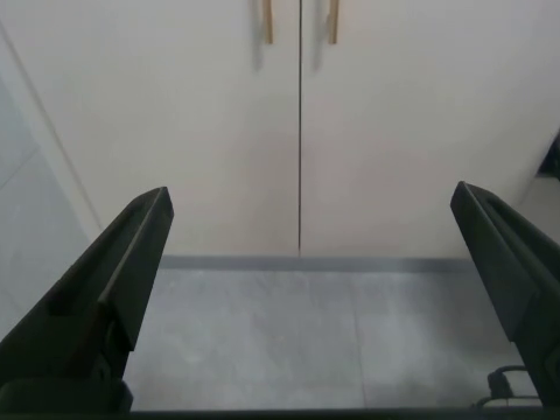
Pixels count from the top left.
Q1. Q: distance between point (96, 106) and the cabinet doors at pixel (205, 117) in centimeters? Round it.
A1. 17 centimeters.

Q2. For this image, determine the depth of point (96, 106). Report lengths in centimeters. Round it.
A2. 60 centimeters.

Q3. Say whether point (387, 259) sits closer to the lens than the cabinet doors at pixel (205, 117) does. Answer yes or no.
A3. No.

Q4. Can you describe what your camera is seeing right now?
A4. A pair of closed off-white cabinet doors with slim handles stands above a grey floor, with dark gripper fingers at the left and right edges and a bit of black cable at the lower right.

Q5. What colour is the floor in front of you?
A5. Grey

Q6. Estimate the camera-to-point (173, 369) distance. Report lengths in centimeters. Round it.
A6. 79 centimeters.

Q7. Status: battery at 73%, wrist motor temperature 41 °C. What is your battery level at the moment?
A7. 73%

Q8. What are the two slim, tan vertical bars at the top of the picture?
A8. They are the handles of a pair of doors.

